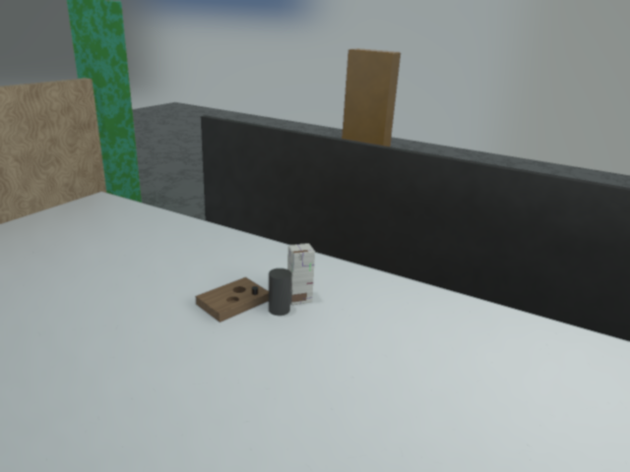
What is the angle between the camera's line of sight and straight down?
66°
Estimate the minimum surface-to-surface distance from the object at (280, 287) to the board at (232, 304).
1.1 centimeters
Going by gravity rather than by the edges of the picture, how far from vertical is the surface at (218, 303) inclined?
90°
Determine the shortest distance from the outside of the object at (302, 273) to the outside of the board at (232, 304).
2.5 centimeters
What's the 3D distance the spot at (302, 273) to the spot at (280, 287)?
4.4 centimeters
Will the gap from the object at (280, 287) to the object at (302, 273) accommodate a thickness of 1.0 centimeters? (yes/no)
no
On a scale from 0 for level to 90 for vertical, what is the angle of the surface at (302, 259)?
90°
